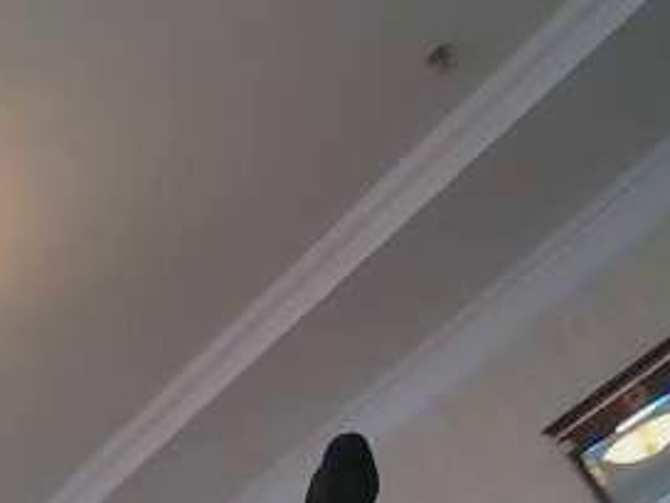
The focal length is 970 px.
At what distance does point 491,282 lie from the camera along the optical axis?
12.753 ft

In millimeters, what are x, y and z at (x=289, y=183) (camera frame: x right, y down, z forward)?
(-138, -198, 2906)

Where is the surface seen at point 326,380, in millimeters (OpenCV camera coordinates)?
(-37, 524, 3863)

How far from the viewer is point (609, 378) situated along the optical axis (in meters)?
3.704

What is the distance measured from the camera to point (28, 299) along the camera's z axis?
8.856ft

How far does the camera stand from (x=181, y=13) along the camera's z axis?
7.179 feet

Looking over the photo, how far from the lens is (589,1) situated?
2.896m

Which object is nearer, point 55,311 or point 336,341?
point 55,311

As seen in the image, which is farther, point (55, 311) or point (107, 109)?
point (55, 311)

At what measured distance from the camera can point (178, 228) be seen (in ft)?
9.158

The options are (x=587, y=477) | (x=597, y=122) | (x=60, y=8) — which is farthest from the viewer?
(x=587, y=477)

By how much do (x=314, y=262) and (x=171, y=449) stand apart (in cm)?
99.8

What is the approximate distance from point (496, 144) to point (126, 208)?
3.874 feet

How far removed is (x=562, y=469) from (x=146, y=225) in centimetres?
197.5

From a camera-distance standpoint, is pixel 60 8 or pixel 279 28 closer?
pixel 60 8

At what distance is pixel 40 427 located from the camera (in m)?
3.297

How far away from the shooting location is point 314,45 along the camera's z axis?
2490 millimetres

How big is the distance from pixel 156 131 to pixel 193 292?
79.3cm

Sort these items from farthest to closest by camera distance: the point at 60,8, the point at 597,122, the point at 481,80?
1. the point at 597,122
2. the point at 481,80
3. the point at 60,8

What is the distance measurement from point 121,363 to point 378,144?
1.133 meters

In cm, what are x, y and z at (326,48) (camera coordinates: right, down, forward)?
(-2.5, -51.6, 252.1)

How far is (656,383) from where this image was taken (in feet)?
11.728

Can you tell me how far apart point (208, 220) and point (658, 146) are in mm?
1792
